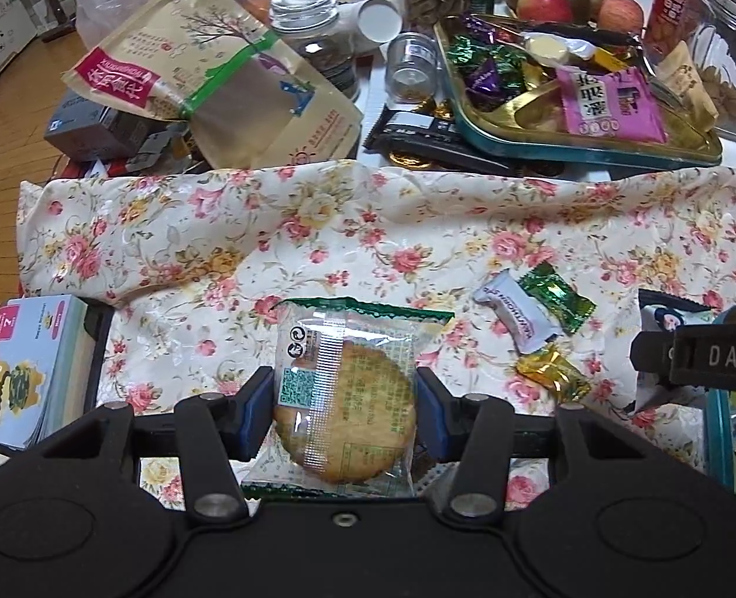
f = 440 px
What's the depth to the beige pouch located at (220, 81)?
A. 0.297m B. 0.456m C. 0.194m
A.
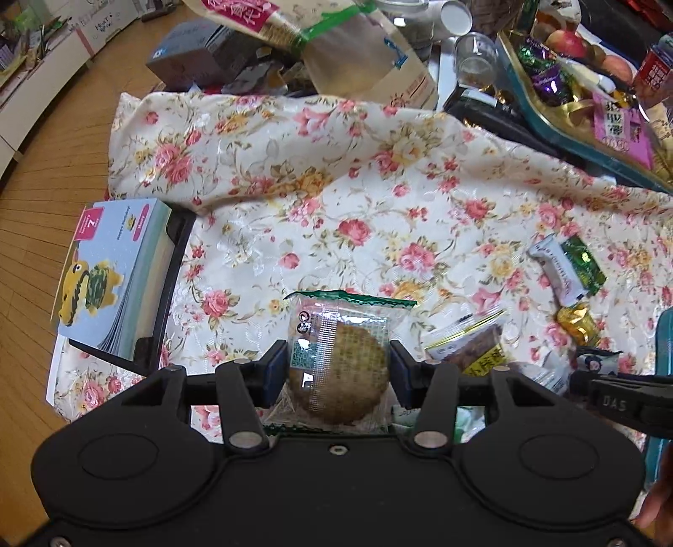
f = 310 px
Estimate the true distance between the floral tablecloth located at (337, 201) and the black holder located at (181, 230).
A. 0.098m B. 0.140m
B.
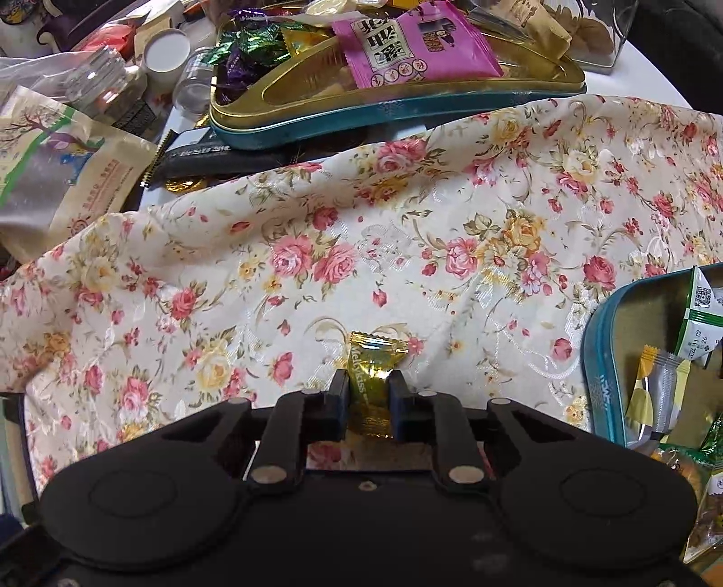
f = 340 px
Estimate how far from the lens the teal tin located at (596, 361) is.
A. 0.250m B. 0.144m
B.
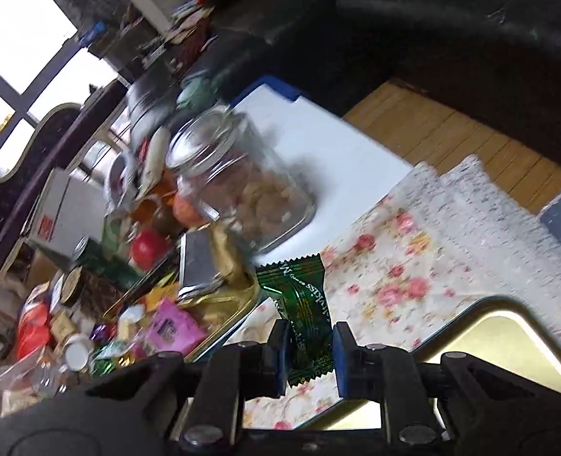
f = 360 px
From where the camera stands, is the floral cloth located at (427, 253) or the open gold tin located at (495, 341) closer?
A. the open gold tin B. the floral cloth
A.
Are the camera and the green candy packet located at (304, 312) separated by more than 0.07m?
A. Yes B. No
A.
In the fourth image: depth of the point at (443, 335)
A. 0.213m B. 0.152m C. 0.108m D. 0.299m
D.
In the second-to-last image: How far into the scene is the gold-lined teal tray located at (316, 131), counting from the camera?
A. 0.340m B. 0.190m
B.
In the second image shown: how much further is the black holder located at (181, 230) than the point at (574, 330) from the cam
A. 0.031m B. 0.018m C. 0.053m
C.
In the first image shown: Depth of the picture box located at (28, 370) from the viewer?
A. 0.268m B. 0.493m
A.
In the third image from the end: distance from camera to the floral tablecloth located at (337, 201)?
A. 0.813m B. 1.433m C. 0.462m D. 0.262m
D.
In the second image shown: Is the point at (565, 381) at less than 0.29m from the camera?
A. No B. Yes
B.
